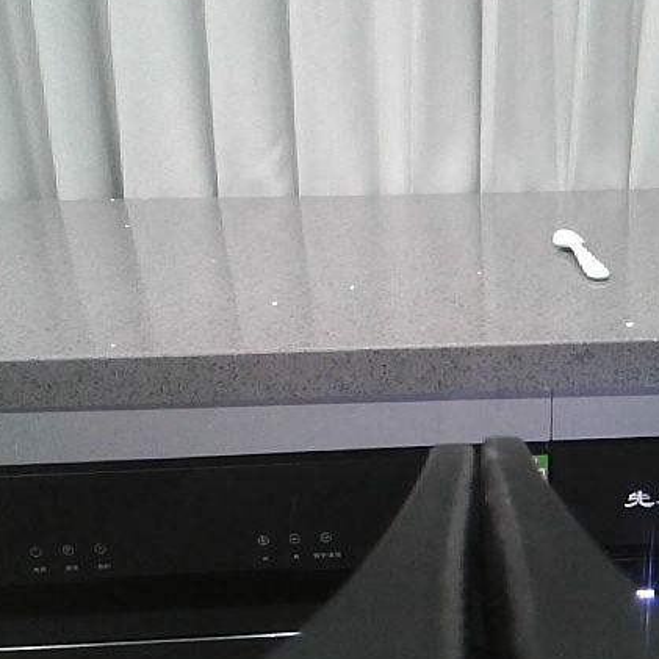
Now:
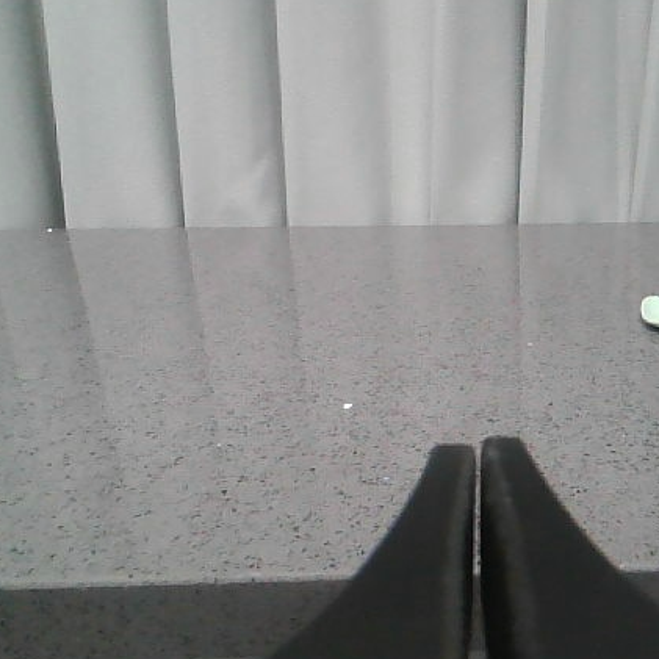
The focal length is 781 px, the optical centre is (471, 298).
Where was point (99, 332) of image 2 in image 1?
[177, 256]
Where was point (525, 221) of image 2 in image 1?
[485, 191]
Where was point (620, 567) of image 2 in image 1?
[505, 343]
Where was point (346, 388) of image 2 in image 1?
[350, 280]
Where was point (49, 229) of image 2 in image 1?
[111, 199]
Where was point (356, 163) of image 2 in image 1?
[352, 147]
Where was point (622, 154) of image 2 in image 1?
[558, 138]
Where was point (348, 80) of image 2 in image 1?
[345, 82]
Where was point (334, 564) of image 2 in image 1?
[348, 344]
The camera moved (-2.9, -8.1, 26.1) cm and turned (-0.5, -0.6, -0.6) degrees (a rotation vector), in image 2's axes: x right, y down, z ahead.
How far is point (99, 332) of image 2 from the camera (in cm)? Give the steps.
Match in image 1: (177, 256)
Lens distortion: small
Without the rotation = (177, 256) rotated by (0.5, 0.6, 0.6) degrees = (187, 246)
Shift in x = 187 - 99 = 88 px
Pixels from centre = 187 - 471 = -284 px
Depth = (focal length × move right - pixels from centre × move ahead) / shift = (781 × (-2.9) - (-284) × 26.1) / 88 = (-2264.9 - (-7412.4)) / 88 = 5147.5 / 88 = 58.5 cm
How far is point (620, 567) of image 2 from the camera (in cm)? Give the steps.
Match in image 1: (505, 343)
Lens distortion: small
Without the rotation = (505, 343) rotated by (0.5, 0.6, 0.6) degrees = (513, 337)
Shift in y = 337 - 567 = -230 px
Pixels from centre = 337 - 298 = 39 px
Depth = (focal length × move down - pixels from centre × move ahead) / shift = (781 × (-8.1) - 39 × 26.1) / (-230) = (-6326.1 - 1017.9) / (-230) = -7344 / (-230) = 31.9 cm
